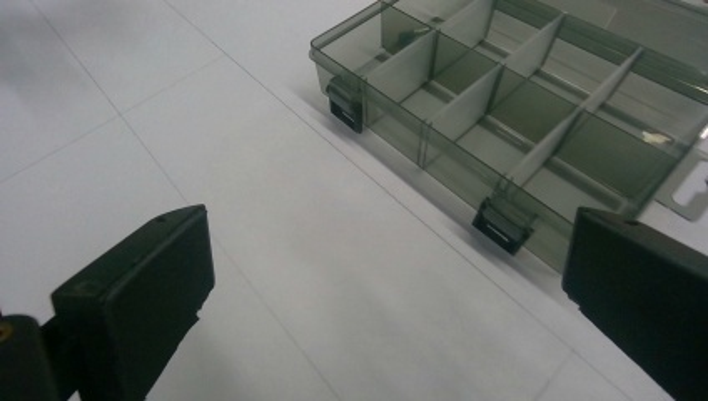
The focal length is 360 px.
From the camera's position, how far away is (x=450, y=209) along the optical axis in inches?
8.17

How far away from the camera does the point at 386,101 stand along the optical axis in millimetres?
199

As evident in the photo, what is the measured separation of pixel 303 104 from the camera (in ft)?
0.848

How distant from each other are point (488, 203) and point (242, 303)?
0.134m

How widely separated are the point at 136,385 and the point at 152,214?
0.588 feet

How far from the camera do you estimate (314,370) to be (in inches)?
6.70

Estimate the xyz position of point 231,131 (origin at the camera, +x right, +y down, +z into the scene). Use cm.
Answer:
(-8.4, -4.7, 25.0)

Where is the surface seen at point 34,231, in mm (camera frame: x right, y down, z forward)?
(-194, 19, 218)

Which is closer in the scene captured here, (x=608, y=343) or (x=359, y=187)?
(x=608, y=343)

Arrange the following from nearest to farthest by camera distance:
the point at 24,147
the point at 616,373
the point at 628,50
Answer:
the point at 616,373, the point at 628,50, the point at 24,147

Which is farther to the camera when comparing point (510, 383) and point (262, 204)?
point (262, 204)

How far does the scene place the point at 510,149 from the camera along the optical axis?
0.225m

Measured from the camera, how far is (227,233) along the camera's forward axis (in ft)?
0.689

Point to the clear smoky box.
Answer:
[508, 109]

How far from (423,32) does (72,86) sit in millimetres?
272

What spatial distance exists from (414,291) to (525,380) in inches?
2.43

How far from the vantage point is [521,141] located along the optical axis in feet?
0.745

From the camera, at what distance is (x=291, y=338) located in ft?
0.585
